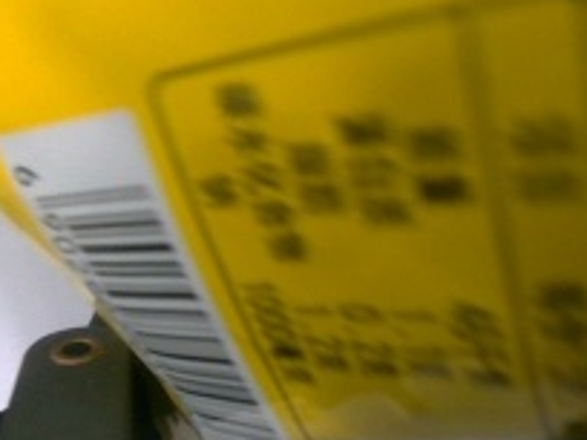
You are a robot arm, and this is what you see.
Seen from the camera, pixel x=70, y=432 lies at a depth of 6.7 cm.
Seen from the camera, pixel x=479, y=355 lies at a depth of 4.8 cm.
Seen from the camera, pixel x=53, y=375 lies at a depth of 7.5 cm.
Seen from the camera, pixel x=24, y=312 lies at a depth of 18.9 cm.
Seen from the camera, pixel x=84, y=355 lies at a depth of 8.0 cm.
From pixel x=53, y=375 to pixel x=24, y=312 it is 12.6 cm.
